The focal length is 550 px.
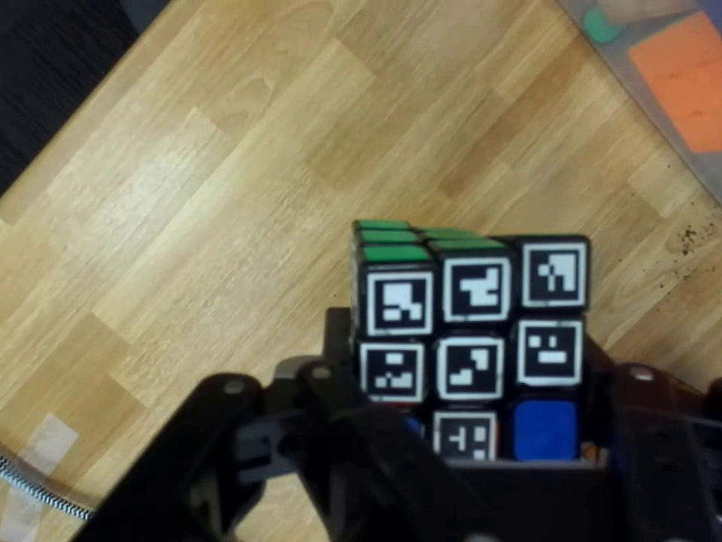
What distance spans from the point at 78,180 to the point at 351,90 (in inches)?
5.25

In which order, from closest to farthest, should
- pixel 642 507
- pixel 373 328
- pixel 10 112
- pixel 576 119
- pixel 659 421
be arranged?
pixel 642 507
pixel 659 421
pixel 373 328
pixel 576 119
pixel 10 112

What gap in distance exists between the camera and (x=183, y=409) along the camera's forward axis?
0.352 ft

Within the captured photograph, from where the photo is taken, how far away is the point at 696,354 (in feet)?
0.88

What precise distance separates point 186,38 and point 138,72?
27 mm

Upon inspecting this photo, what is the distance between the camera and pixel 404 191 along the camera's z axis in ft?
0.84

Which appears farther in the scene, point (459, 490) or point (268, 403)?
point (268, 403)

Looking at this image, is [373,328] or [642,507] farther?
[373,328]

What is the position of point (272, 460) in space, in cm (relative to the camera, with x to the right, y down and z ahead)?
(-1.9, 4.0, 11.6)

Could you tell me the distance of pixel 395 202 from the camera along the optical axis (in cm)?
25.8

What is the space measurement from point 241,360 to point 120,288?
0.218 ft

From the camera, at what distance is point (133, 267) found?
26.0cm

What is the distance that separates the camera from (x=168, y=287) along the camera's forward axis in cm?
26.1

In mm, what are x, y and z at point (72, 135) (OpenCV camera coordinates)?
(-133, -62, 253)

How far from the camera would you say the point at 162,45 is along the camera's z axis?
24.7cm

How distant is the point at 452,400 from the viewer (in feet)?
0.45

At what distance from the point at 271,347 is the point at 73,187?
119 millimetres
